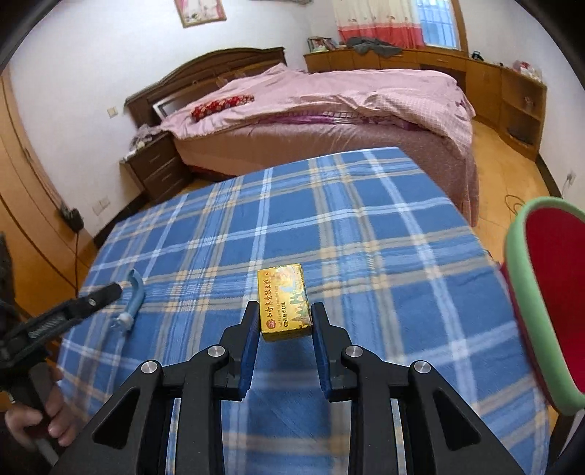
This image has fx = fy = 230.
Pixel [101, 210] from pixel [240, 132], distance (cm)? Answer in JSON. Answer: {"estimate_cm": 148.1}
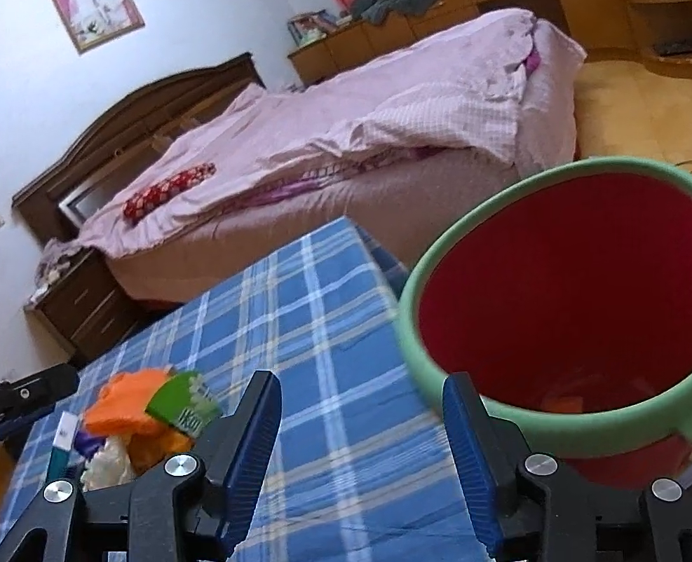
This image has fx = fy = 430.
Pixel [30, 49] from pixel [670, 200], distance (cm)? Answer in JSON. Answer: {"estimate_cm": 284.0}
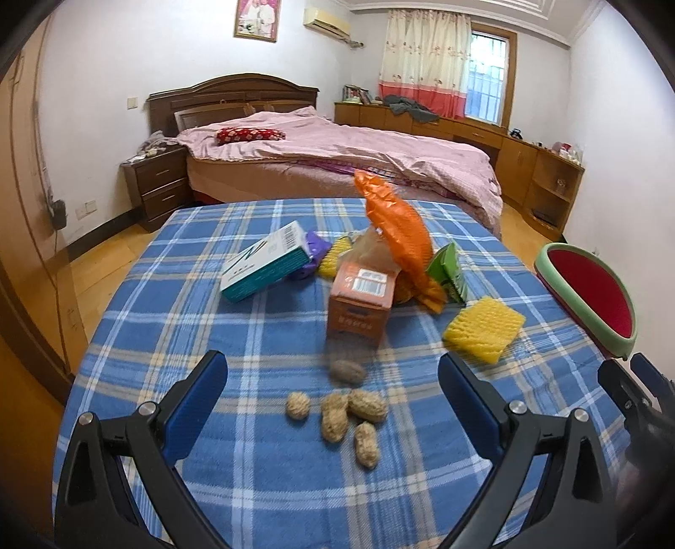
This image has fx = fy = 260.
Pixel [368, 110] from pixel [345, 474], distance (cm)? Answer in JSON. Answer: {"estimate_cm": 369.5}
